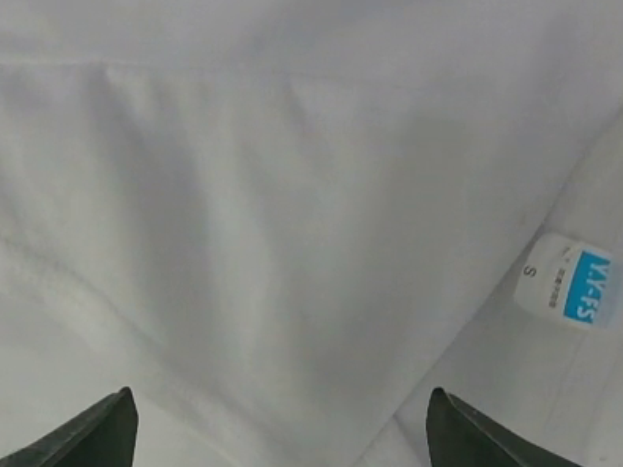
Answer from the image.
How long is a straight line from the fingertips to the small blue label?
Answer:
roughly 10.6 centimeters
